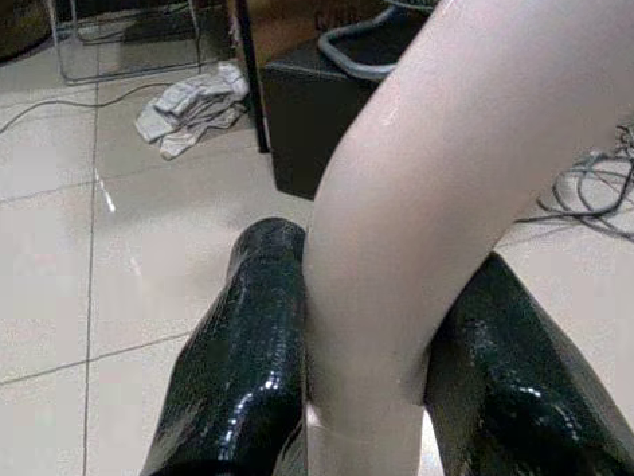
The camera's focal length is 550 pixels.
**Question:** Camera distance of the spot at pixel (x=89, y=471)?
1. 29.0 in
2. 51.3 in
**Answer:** 1

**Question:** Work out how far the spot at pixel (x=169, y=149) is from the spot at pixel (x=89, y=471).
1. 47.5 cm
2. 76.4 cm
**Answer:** 2

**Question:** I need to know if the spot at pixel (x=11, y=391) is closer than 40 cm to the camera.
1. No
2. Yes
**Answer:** 1

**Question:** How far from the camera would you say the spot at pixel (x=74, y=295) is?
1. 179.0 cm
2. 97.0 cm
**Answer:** 2

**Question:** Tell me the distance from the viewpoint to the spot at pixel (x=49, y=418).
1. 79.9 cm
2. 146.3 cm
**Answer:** 1

